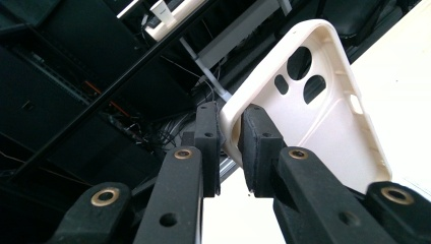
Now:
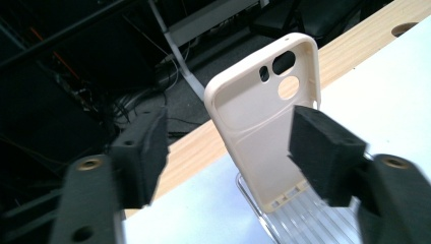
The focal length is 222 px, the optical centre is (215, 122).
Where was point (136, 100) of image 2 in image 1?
[180, 124]
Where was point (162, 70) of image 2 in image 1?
[198, 93]
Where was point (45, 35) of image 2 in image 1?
[96, 84]
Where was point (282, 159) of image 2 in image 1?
hidden
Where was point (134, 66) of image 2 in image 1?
[173, 95]
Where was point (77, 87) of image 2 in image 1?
[128, 124]
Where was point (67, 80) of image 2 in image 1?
[119, 119]
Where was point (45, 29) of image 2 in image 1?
[96, 80]
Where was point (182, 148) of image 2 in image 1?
[238, 181]
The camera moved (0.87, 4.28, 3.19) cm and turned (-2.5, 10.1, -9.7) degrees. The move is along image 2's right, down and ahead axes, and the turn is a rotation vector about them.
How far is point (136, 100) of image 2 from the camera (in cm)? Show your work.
Match in image 1: (180, 124)
Lens distortion: small
Without the rotation = (180, 124) rotated by (2.5, -10.1, 9.7) degrees = (139, 105)
Shift in y = 105 - 100 = 5 px, too small to triangulate
Estimated depth ≈ 169.1 cm
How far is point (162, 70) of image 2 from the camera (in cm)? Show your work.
Match in image 1: (198, 93)
Lens distortion: small
Without the rotation = (198, 93) rotated by (2.5, -10.1, 9.7) degrees = (164, 76)
Shift in y = 76 - 70 = 6 px, too small to triangulate
Estimated depth ≈ 183.2 cm
